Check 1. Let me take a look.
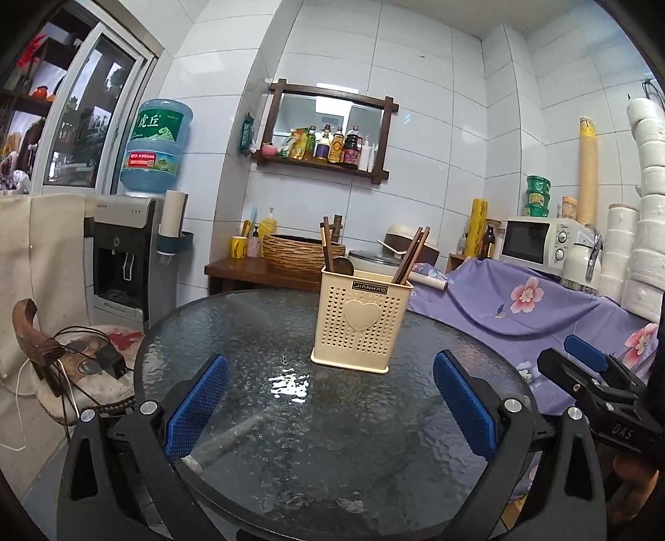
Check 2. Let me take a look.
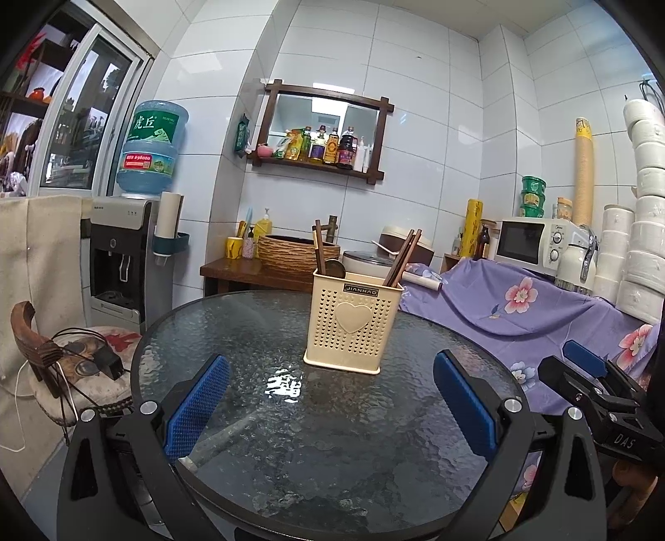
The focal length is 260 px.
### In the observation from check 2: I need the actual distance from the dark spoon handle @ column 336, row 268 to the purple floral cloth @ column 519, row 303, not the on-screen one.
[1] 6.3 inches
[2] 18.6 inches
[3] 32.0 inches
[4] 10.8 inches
[3]

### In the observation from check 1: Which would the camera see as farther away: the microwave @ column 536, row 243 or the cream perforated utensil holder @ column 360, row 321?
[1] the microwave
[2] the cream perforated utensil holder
[1]

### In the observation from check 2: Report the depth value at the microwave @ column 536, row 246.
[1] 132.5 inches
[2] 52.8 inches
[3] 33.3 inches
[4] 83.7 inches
[3]

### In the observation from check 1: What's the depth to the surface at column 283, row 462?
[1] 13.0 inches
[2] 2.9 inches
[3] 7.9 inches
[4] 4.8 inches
[3]

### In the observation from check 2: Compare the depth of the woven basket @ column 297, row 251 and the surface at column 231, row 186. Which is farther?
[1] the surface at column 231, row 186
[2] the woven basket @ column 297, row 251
[1]

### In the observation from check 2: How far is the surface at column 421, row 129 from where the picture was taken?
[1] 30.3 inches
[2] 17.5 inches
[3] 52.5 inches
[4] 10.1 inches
[3]

